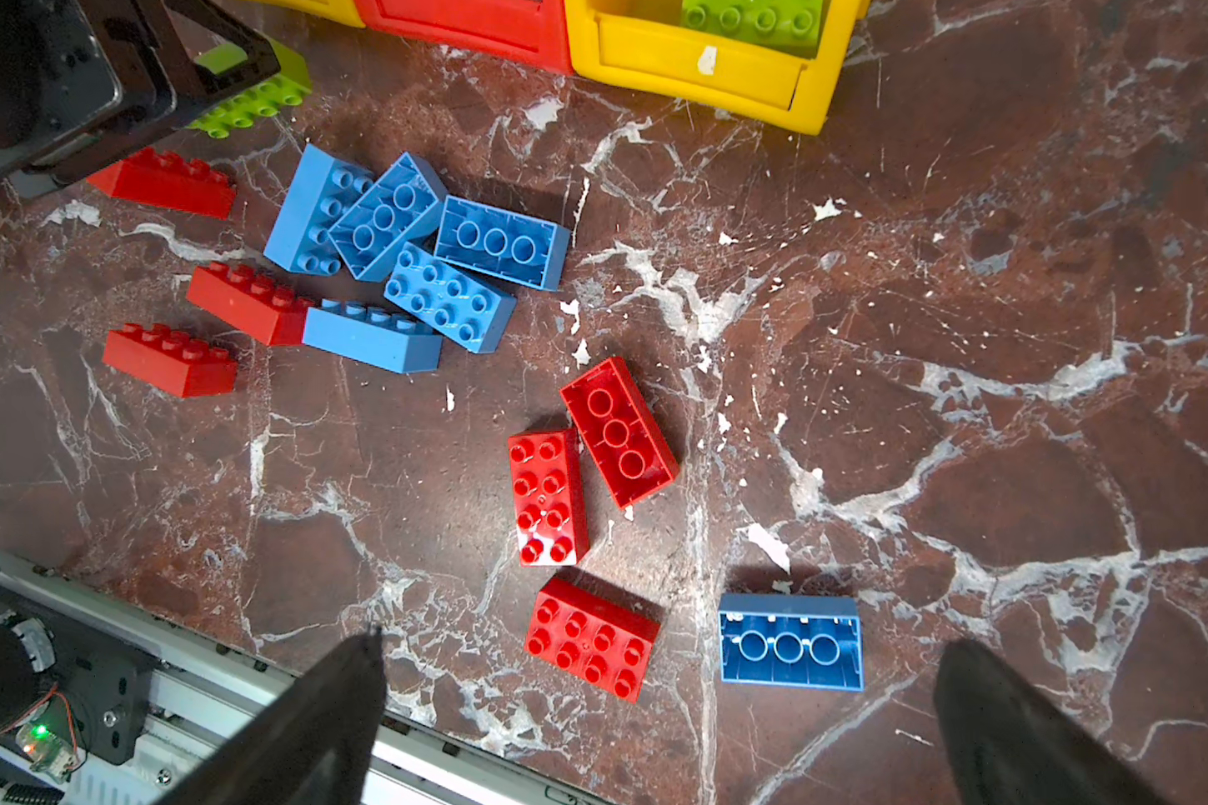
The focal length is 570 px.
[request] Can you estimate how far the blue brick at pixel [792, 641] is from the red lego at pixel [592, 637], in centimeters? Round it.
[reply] 10 centimeters
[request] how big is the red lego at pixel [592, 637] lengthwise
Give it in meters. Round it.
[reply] I'd put the red lego at pixel [592, 637] at 0.06 meters.
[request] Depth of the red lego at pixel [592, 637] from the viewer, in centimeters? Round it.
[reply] I'd estimate 29 centimeters.
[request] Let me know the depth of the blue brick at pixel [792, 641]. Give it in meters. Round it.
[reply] Depth: 0.27 meters.
